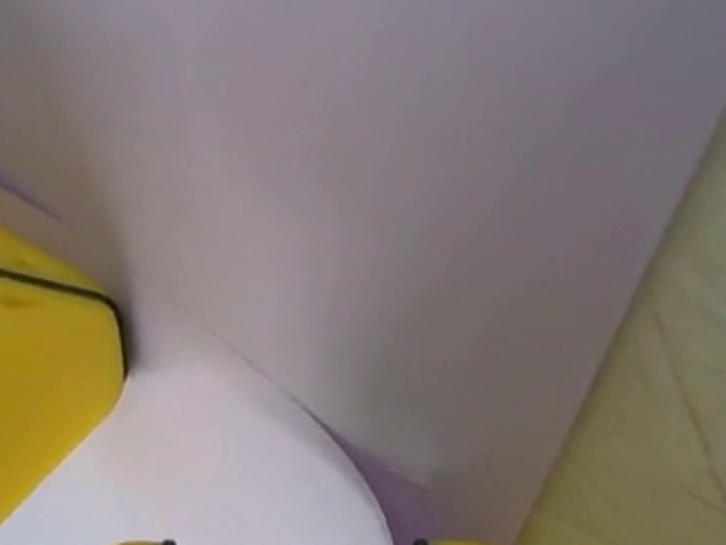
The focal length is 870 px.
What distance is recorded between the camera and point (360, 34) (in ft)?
0.276

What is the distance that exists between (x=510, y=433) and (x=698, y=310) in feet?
0.079

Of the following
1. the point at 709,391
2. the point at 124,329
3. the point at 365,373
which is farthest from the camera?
the point at 124,329

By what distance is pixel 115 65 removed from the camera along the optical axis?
0.338ft

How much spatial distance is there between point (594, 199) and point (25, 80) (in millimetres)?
77

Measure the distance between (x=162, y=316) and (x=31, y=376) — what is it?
0.063ft

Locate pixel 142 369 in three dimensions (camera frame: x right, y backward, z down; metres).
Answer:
(-0.032, -0.122, 0.014)

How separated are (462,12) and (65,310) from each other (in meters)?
0.062

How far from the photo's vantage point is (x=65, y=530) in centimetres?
15.0

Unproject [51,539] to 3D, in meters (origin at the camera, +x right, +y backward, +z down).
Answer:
(-0.057, -0.155, 0.049)

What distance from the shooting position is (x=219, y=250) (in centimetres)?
10.5

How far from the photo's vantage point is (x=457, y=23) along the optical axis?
0.079 meters

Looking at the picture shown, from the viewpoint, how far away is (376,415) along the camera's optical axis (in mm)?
101

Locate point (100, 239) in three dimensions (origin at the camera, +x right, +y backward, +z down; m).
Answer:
(-0.036, -0.116, -0.005)

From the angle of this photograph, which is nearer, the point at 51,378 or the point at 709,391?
the point at 709,391

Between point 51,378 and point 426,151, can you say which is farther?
point 51,378

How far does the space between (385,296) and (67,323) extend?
4.2 centimetres

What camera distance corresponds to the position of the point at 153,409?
12.4cm

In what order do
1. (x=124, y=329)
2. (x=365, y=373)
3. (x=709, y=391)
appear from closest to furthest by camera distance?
(x=709, y=391) → (x=365, y=373) → (x=124, y=329)

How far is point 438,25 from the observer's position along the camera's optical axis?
0.262 ft

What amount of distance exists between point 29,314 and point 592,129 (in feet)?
0.226

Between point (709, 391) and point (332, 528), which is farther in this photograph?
point (332, 528)

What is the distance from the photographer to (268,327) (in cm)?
10.5
